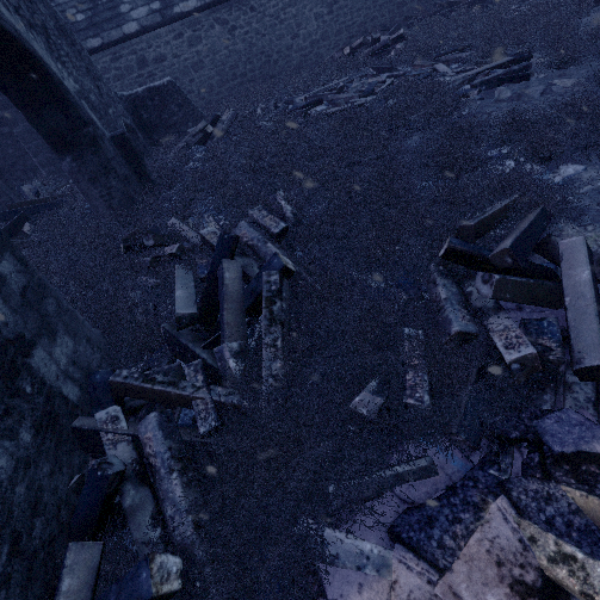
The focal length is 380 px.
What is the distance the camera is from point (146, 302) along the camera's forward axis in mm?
4900

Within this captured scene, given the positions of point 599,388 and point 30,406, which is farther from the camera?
point 30,406

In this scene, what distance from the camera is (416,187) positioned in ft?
16.8

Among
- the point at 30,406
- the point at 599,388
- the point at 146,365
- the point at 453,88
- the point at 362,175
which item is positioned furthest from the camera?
the point at 453,88

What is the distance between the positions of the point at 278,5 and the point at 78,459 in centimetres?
1467

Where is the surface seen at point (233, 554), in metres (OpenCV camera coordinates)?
(-0.40, 1.55, 2.25)

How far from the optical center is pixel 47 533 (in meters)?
2.36

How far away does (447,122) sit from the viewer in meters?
6.66

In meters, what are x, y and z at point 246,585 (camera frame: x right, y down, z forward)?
(-0.31, 1.68, 2.16)

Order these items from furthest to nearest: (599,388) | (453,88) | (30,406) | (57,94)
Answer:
(453,88) → (57,94) → (30,406) → (599,388)

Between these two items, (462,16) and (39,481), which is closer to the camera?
(39,481)

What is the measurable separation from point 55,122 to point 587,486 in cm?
845

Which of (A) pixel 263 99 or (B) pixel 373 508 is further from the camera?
(A) pixel 263 99

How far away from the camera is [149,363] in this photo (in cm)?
385

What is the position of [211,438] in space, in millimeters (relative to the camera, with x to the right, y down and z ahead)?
(-684, 1091, 2961)

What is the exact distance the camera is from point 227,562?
86.8 inches

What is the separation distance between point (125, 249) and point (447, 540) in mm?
5776

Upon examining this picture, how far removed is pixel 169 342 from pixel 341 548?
2706 mm

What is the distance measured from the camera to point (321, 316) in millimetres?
3586

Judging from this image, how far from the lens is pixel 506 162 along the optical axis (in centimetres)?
515

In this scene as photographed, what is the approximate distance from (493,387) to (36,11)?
29.5 ft

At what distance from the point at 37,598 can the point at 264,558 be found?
1.25m

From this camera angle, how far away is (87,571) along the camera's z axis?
7.10ft
